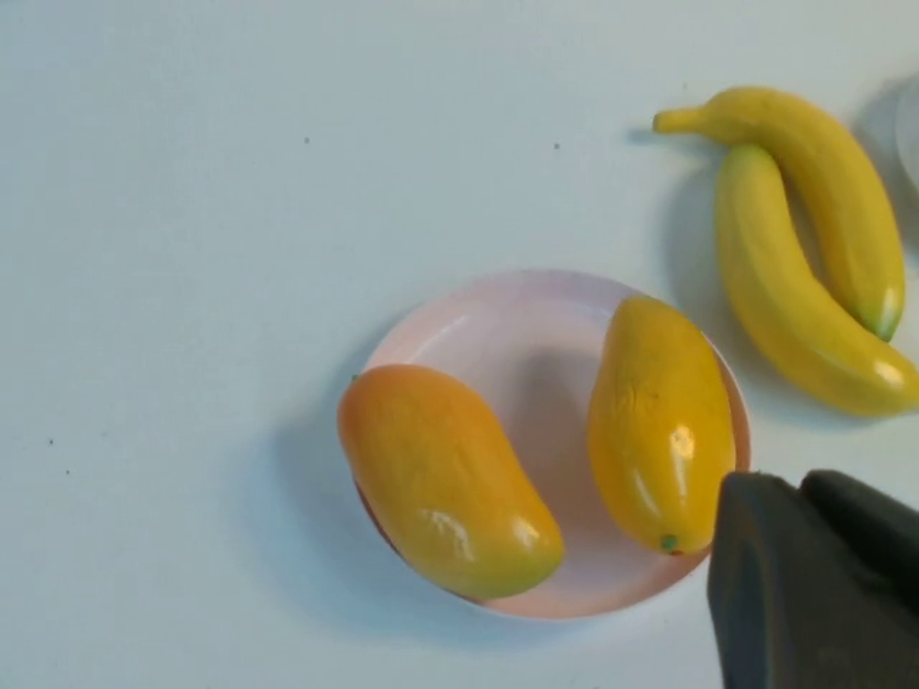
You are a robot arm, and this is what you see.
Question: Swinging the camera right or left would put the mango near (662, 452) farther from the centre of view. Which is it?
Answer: Left

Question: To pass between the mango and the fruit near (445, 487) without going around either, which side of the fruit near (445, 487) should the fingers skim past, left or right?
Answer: Right

